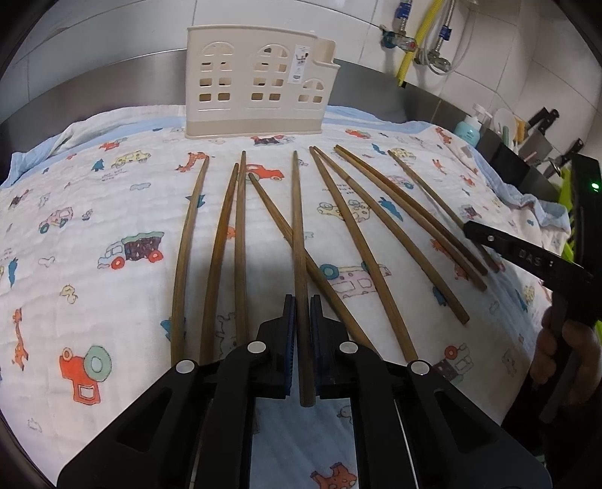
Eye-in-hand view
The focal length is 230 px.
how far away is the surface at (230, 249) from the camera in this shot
5.8 inches
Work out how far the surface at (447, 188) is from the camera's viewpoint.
11.6 inches
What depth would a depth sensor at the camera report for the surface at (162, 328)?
4.0 inches
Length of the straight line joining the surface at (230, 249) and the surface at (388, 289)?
4.3 inches
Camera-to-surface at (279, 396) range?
2.4 inches
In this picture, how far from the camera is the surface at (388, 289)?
5.8 inches
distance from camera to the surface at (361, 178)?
9.5 inches
